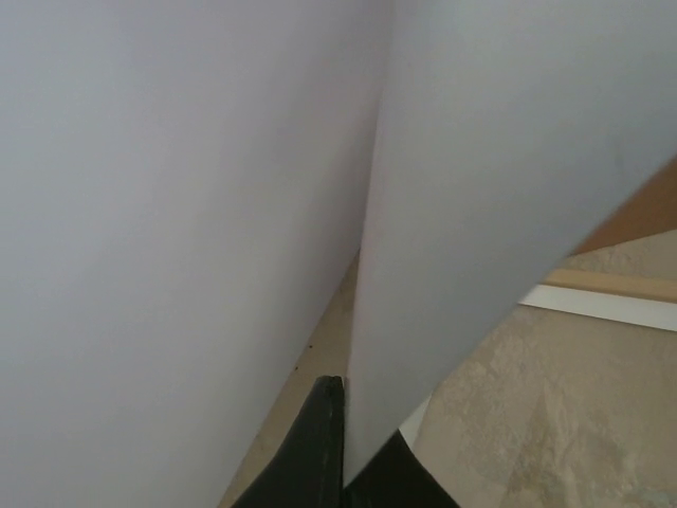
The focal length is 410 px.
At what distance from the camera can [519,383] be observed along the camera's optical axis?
0.401 m

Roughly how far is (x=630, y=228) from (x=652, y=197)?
3.9 centimetres

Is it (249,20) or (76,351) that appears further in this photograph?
(249,20)

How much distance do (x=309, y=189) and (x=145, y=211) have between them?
0.224 meters

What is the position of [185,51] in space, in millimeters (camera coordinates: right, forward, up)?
(-173, 458, 228)

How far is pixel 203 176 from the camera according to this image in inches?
19.23

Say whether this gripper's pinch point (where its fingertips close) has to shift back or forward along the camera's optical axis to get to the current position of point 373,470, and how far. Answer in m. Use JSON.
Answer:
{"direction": "back", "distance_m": 0.038}

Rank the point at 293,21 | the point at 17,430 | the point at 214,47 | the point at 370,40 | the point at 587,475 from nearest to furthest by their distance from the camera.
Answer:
the point at 587,475
the point at 17,430
the point at 214,47
the point at 293,21
the point at 370,40

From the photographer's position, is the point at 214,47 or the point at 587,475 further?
the point at 214,47

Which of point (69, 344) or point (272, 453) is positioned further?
point (272, 453)

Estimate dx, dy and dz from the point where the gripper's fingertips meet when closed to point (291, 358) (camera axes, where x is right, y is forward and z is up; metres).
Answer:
(-0.072, 0.509, -0.117)

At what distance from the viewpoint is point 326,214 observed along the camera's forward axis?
0.614m

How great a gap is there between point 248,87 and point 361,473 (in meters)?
0.524

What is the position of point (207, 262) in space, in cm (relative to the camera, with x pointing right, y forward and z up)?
(-16.2, 50.5, -0.9)

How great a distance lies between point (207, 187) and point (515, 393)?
1.324 feet

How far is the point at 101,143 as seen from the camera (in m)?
0.415

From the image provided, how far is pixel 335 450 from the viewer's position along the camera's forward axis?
6.6 centimetres

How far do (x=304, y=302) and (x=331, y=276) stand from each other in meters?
0.061

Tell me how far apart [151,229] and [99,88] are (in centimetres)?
14.9

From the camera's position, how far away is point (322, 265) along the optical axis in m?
0.621

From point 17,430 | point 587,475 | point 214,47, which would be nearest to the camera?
point 587,475

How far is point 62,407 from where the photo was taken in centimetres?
42.1

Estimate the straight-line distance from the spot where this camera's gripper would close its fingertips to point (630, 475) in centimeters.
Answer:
34.0

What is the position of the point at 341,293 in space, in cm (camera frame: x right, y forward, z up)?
(0.2, 63.2, -5.8)

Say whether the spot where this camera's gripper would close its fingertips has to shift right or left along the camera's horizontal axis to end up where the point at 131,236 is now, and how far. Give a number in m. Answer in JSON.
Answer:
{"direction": "left", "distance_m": 0.227}

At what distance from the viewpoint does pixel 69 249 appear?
1.341 ft

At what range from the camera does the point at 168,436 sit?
49.9 cm
